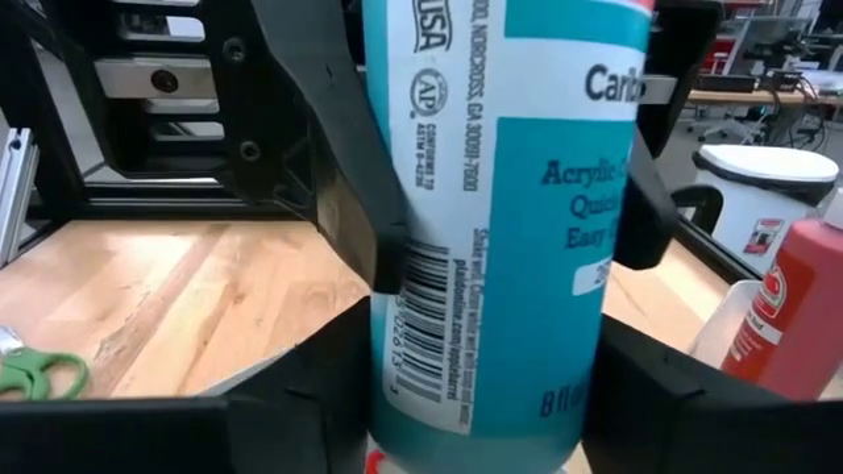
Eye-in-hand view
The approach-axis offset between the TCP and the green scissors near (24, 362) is 6.0 inches.
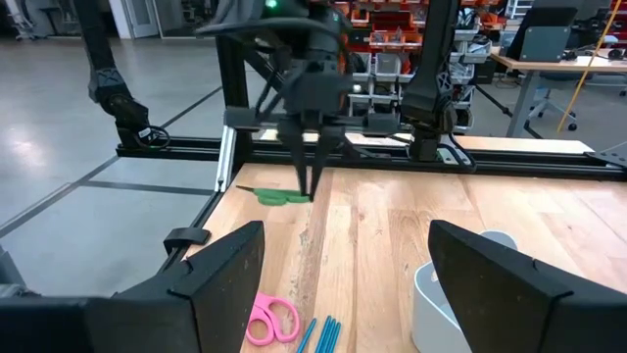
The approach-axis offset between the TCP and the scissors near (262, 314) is 6.8 inches.
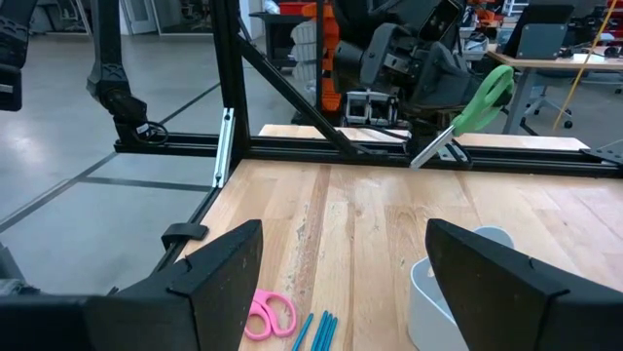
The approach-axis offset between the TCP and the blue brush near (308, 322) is 6.3 inches.
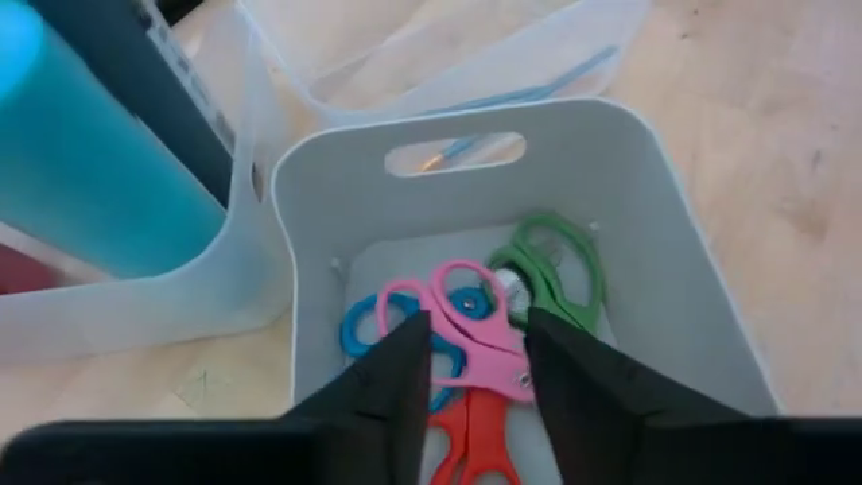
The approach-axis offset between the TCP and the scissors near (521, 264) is 3.7 inches.
